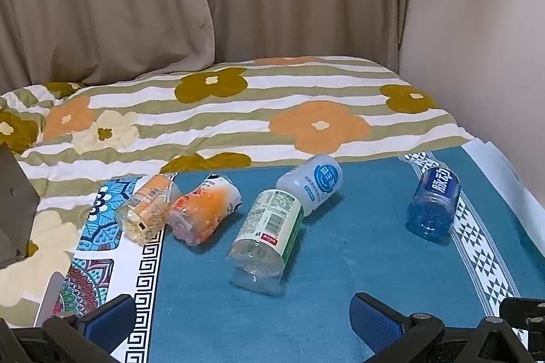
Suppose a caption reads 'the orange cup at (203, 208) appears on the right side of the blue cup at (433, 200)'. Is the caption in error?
Yes.
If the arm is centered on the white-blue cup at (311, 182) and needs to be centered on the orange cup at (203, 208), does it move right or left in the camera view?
Left.
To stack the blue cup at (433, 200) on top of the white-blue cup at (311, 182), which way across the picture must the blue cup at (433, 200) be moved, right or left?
Left.
